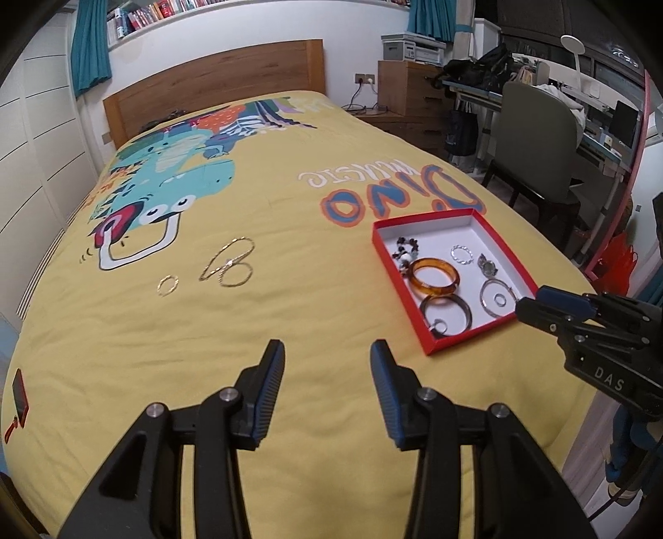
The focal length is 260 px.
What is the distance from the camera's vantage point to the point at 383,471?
18.5 cm

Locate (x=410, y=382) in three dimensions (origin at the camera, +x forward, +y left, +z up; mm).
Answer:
(87, -31, -39)

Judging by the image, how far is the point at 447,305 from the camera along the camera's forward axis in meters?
0.317

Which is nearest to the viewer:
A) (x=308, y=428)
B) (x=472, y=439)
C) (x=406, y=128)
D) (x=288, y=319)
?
(x=472, y=439)

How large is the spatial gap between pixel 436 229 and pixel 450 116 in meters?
1.548

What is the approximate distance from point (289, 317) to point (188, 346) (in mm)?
141

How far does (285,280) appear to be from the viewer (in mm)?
350

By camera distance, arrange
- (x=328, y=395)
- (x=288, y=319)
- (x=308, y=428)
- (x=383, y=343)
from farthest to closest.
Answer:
(x=288, y=319)
(x=328, y=395)
(x=308, y=428)
(x=383, y=343)

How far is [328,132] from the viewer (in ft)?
2.828

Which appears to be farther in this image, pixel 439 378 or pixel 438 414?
pixel 439 378

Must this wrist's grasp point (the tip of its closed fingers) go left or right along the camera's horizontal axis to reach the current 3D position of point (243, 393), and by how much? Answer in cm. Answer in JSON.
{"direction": "left", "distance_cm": 2.9}

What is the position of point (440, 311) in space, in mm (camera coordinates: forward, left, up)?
(312, -149, -43)

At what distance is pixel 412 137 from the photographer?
1.589m

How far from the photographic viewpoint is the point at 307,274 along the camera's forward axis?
0.355 metres

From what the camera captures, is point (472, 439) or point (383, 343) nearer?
point (472, 439)

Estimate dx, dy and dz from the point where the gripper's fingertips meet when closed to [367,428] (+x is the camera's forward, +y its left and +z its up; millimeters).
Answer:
(88, -39, -112)

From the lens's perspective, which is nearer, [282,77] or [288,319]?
[288,319]

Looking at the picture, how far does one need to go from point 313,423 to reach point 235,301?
19.1 cm

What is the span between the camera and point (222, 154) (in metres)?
0.753

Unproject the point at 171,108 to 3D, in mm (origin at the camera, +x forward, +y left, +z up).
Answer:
(1173, 1049, 1142)

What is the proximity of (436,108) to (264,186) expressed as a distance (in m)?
1.670

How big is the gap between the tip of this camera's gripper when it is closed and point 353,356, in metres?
0.155

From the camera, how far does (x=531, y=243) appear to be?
15.60 inches

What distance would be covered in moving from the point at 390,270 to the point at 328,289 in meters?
0.088

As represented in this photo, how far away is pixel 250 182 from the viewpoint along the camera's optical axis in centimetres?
56.6

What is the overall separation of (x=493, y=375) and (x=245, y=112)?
1467 mm

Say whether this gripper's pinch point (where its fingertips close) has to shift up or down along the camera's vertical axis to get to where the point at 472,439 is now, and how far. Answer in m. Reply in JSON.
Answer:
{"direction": "down", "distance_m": 0.019}
